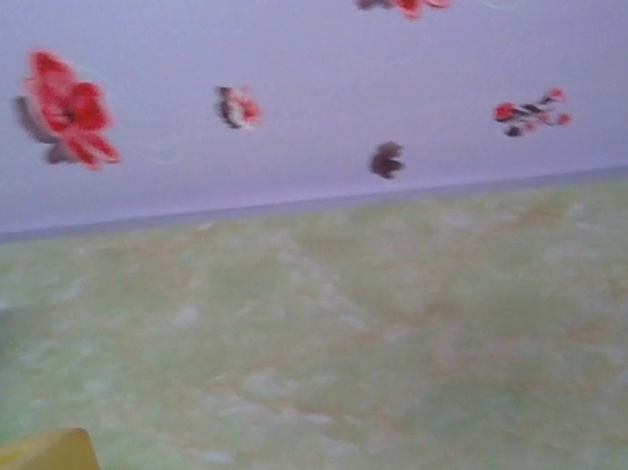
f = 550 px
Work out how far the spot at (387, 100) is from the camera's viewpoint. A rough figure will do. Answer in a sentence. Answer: The camera sees the spot at (387, 100) at a depth of 48 cm.
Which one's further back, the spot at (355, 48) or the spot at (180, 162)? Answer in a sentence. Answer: Of the pair the spot at (355, 48) and the spot at (180, 162), the one farther out is the spot at (180, 162).
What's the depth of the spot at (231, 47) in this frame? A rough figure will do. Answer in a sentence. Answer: In camera coordinates, the spot at (231, 47) has a depth of 46 cm.
